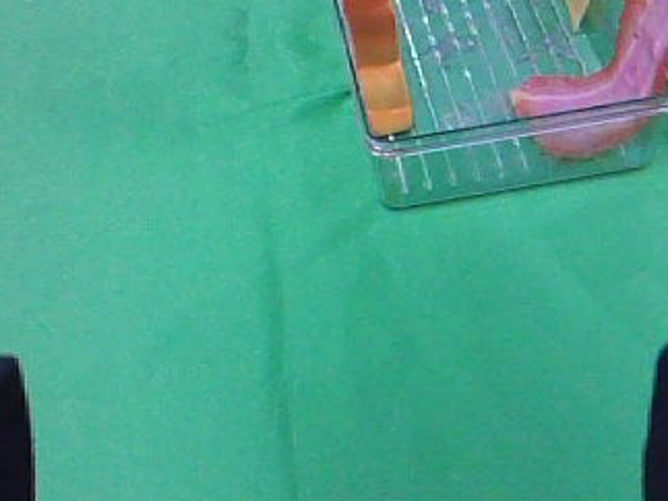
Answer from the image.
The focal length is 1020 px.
Say the depth of the surface at 230,311.
A: 42.5 cm
B: 5.2 cm
C: 21.1 cm
D: 10.4 cm
Answer:
A
Camera distance of the surface at 588,119?
A: 69.4 cm
B: 42.5 cm
Answer:
B
Say how far the surface at 509,125 is from the surface at 230,311.
A: 26.1 cm
B: 13.9 cm
Answer:
B
What's the depth of the surface at 143,191 in this frame?
A: 68.1 cm
B: 99.9 cm
C: 46.4 cm
D: 146.6 cm
Answer:
C
